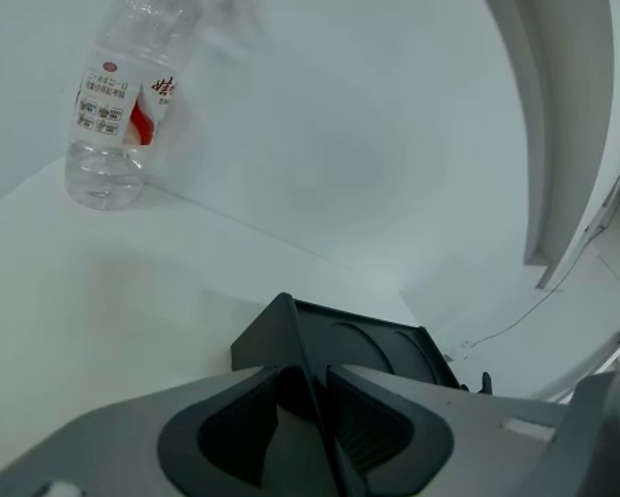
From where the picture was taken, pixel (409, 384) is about 2.6 in away.
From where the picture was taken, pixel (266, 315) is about 5.0 in away.
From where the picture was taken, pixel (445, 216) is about 17.1 in away.
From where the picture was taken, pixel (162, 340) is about 4.8 in away.
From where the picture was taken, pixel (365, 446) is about 2.2 in away.
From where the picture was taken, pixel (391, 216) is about 15.2 in away.
